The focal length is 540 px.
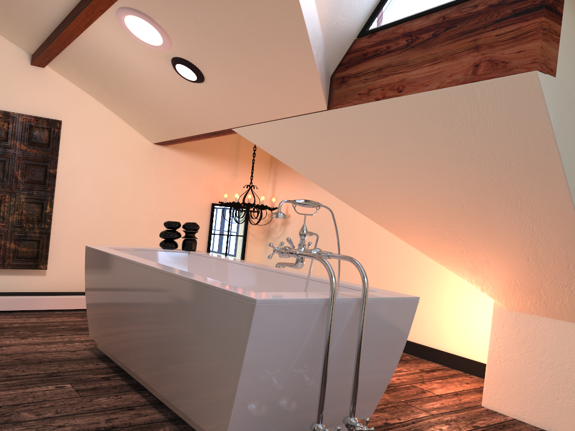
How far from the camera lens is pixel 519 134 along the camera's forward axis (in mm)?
2201

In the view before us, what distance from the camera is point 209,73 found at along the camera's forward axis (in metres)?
3.32

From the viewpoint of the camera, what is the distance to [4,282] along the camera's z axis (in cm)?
441

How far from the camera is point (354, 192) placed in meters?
3.23

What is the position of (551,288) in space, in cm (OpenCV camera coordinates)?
(125, 35, 254)

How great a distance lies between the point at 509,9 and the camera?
7.03 feet

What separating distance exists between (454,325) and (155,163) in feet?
10.1

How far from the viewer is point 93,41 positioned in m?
3.68

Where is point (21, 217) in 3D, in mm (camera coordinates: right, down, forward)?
(-2202, 18, 4411)

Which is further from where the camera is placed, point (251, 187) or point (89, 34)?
point (251, 187)

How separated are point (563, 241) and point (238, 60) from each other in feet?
6.23

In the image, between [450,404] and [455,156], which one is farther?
[450,404]

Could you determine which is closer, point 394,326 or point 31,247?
point 394,326

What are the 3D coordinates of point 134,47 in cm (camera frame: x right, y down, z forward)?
(-99, -109, 348)

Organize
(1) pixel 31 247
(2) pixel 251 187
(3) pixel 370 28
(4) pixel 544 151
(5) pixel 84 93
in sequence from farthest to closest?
1. (2) pixel 251 187
2. (5) pixel 84 93
3. (1) pixel 31 247
4. (3) pixel 370 28
5. (4) pixel 544 151

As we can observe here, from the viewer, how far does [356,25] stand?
9.20ft

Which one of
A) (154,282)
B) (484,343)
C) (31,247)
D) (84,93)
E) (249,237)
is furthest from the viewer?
(249,237)

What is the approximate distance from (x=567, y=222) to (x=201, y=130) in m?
2.76

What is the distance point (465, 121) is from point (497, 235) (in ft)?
2.00

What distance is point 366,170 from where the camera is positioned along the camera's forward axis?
3.03m

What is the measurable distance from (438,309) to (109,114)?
3294 millimetres

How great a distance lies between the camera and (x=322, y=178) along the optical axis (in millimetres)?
3389

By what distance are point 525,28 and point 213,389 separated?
5.93ft
